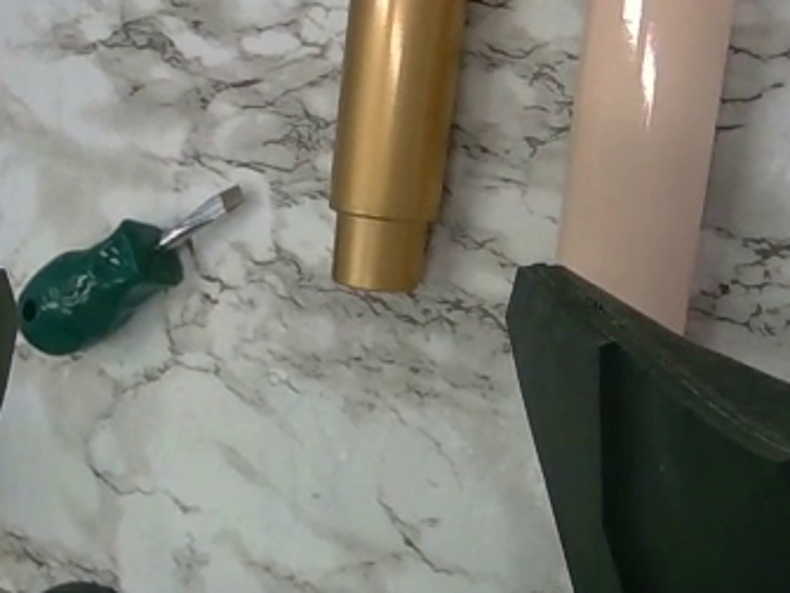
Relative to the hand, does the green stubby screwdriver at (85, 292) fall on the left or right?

From the hand's current position, the green stubby screwdriver at (85, 292) is to the left.

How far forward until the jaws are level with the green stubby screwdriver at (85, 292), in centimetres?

Along where the gripper points, the separation between its tips and the green stubby screwdriver at (85, 292) is 8.8 cm.

